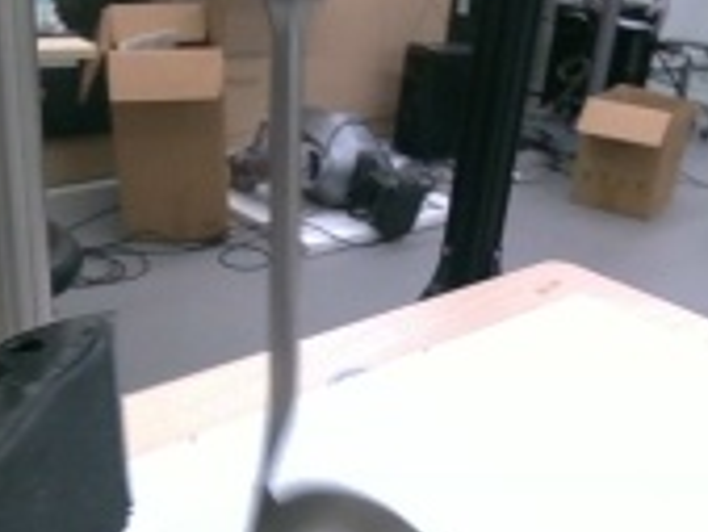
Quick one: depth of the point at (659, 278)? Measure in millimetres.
Roughly 2562 millimetres
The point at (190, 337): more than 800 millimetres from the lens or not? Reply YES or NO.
YES
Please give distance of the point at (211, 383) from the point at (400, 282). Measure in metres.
Roughly 1.749 metres
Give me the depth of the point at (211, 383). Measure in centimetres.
Roughly 59.3 centimetres
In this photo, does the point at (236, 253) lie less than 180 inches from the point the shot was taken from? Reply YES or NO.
YES
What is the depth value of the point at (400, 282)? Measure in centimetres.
Roughly 232.9 centimetres
